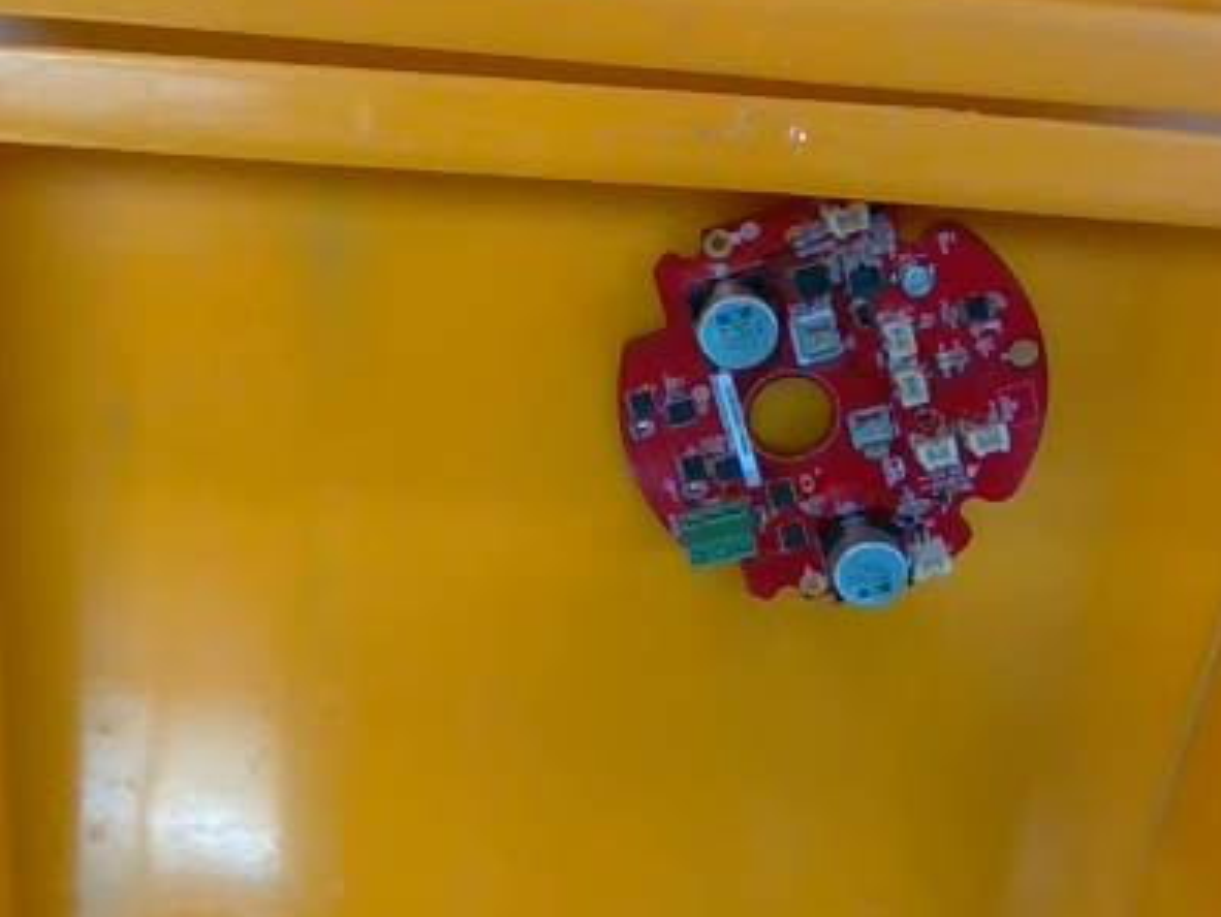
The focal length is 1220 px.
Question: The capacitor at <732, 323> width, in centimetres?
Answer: approx. 1.6cm

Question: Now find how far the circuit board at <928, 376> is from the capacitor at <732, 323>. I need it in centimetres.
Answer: approx. 4.8cm

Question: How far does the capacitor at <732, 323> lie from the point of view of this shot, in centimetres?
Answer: approx. 24.8cm

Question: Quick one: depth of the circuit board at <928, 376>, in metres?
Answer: approx. 0.261m

